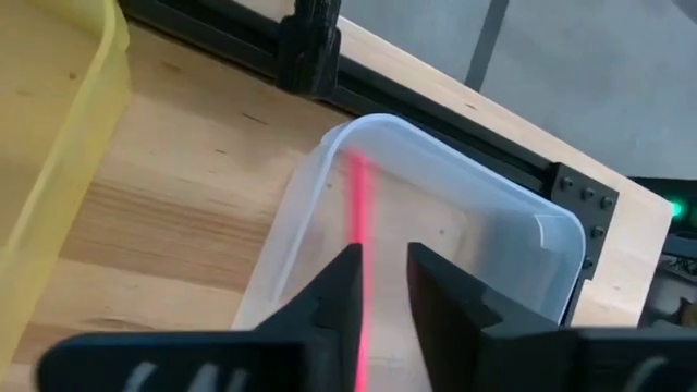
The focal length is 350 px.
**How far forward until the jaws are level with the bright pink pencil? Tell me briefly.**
0.076 m or so.

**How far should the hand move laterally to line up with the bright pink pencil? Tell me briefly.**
Should be 0.008 m to the left.

